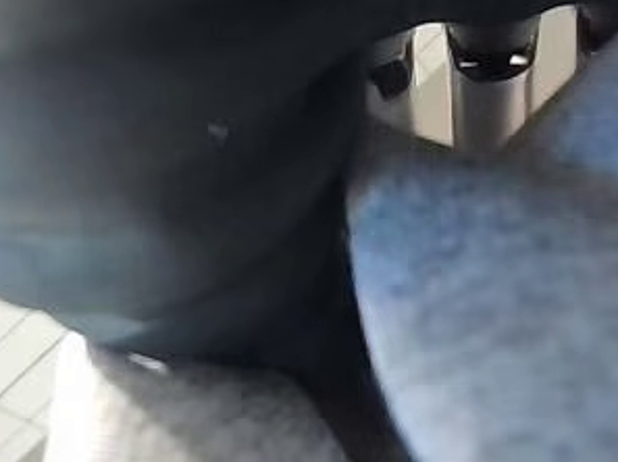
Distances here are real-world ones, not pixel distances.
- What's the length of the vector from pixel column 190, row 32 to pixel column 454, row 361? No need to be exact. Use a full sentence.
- The distance of pixel column 190, row 32 from pixel column 454, row 361 is about 4 centimetres.
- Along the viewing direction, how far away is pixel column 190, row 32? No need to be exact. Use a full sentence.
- In camera coordinates, pixel column 190, row 32 has a depth of 6 centimetres.
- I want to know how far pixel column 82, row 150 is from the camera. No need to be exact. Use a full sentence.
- The estimated depth of pixel column 82, row 150 from the camera is 7 centimetres.
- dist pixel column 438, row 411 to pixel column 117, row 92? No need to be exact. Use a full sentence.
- The actual distance between pixel column 438, row 411 and pixel column 117, row 92 is close to 5 centimetres.
